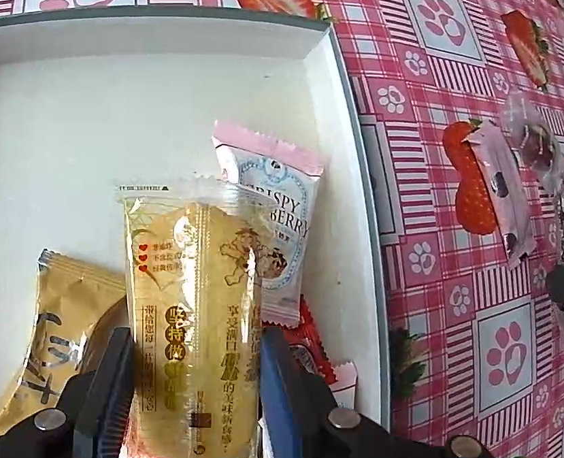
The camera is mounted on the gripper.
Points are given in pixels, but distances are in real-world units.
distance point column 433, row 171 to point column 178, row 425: 0.197 metres.
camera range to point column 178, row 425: 0.103 metres.
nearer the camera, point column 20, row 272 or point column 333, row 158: Point column 20, row 272.
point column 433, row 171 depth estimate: 0.235 metres.
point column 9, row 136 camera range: 0.154 metres.
